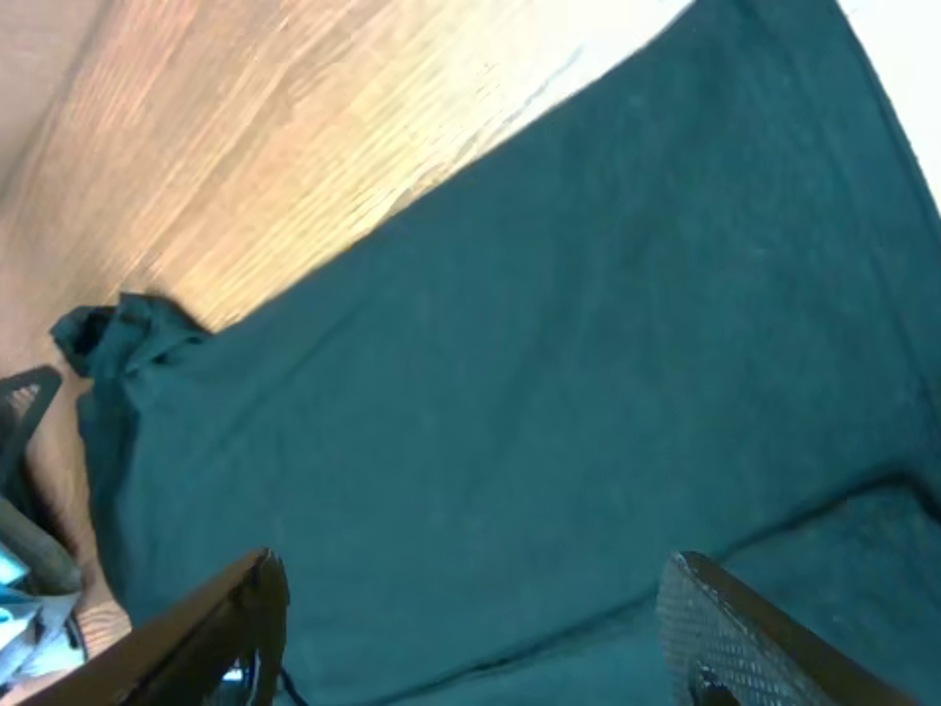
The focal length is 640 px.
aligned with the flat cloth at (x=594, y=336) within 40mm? no
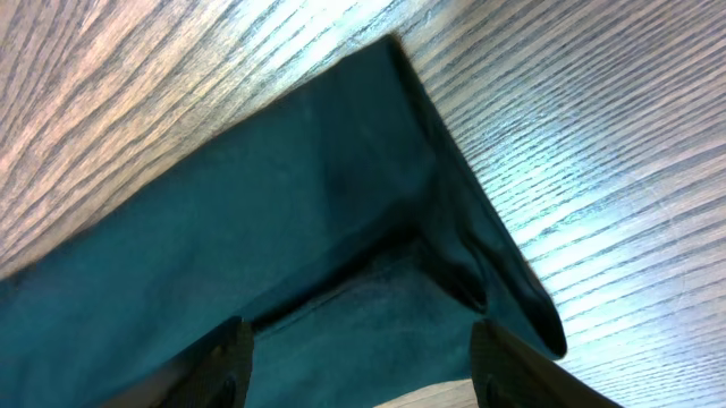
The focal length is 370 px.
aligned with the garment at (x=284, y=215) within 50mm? yes
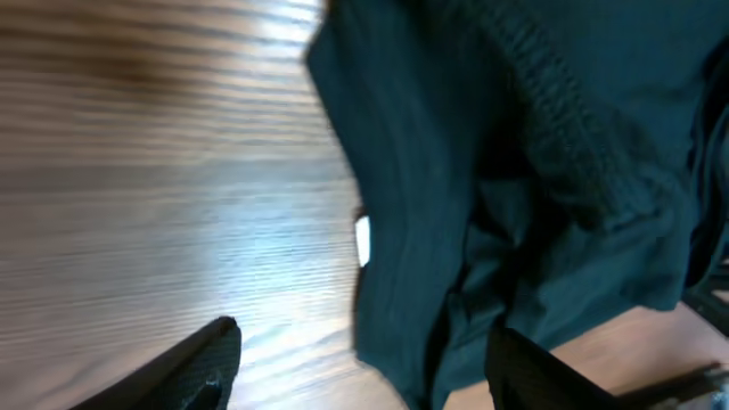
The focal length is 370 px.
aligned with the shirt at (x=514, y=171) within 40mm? no
